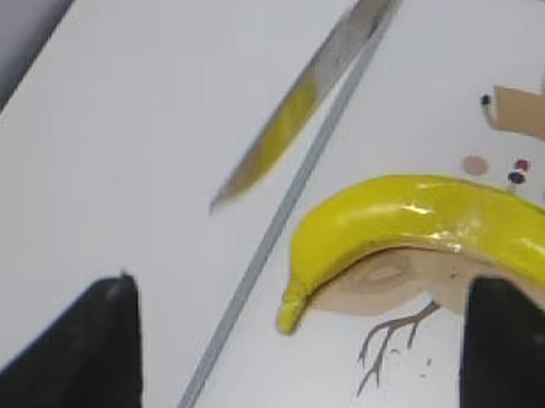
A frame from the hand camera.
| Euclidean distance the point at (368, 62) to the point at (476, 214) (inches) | 4.9 |
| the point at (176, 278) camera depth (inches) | 19.4 |
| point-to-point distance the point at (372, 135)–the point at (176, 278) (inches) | 5.4 |
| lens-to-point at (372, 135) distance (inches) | 18.6 |
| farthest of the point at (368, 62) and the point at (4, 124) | point at (4, 124) |
